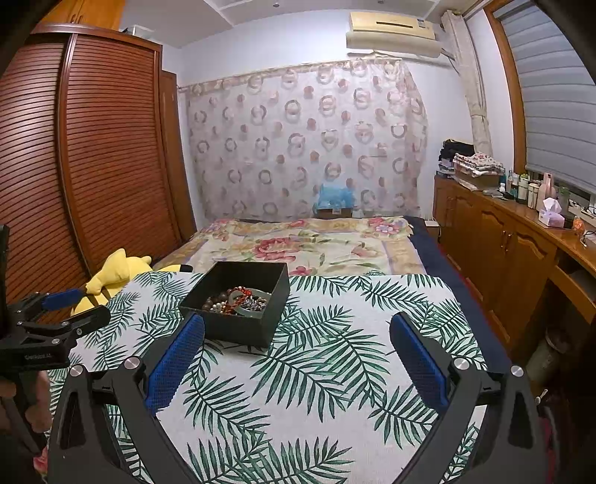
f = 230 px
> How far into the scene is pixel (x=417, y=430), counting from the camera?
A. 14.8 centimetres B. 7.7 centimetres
A
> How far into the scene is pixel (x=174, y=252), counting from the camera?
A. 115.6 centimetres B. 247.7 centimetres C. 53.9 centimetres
A
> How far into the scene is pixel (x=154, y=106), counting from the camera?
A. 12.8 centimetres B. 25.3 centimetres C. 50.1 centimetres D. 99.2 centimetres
D
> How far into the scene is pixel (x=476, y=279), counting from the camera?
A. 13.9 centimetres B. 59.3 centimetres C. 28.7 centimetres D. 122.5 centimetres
D
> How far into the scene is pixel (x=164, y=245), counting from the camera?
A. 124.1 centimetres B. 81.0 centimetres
A
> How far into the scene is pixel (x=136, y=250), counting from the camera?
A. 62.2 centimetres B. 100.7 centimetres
B
